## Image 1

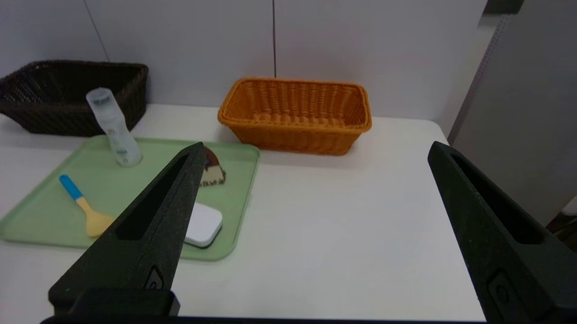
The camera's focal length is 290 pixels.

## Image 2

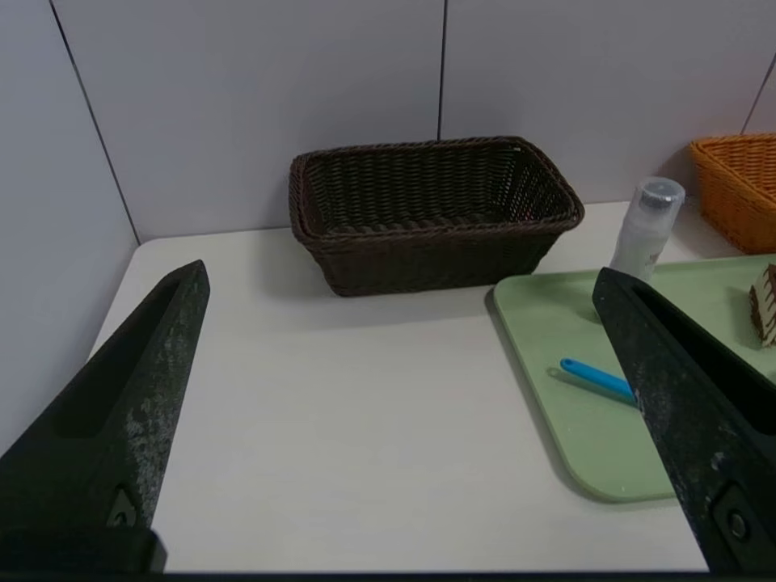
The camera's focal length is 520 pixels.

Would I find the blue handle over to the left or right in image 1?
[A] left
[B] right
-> [A] left
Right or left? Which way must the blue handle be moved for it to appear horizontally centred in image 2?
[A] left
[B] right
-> [A] left
